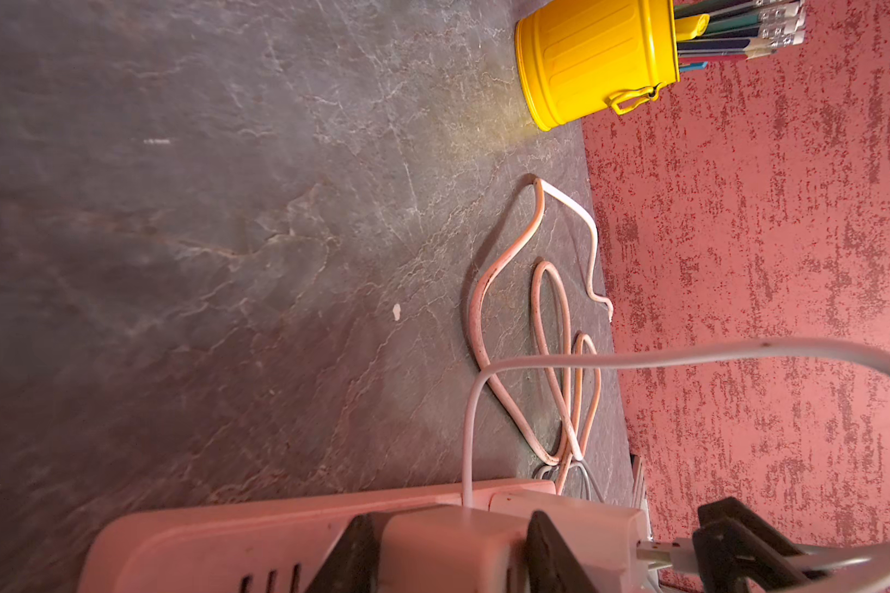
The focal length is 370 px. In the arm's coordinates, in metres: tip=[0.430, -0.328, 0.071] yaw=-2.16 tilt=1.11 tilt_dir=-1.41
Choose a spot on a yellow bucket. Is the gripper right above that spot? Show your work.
Yellow bucket: pixel (596, 53)
Where the gripper would land: (449, 531)
Gap right in the image: about 0.187 m
Gap up in the image: about 0.284 m
Image right, in the arm's axes = (cos(yaw), sin(yaw)) = (cos(-2.16), sin(-2.16)) = (-0.556, -0.831)
Image up, in the arm's axes = (-sin(yaw), cos(yaw)) = (0.831, -0.556)
Move = gap right * image right + gap up * image up = 0.187 * (-0.556, -0.831) + 0.284 * (0.831, -0.556) = (0.132, -0.313) m
New position = tip + move = (0.430, -0.328) + (0.132, -0.313) = (0.562, -0.641) m
Length of the move = sqrt(0.132^2 + (-0.313)^2) = 0.340 m
Lined up (within 0.02 m)? 0.340 >= 0.02, so no
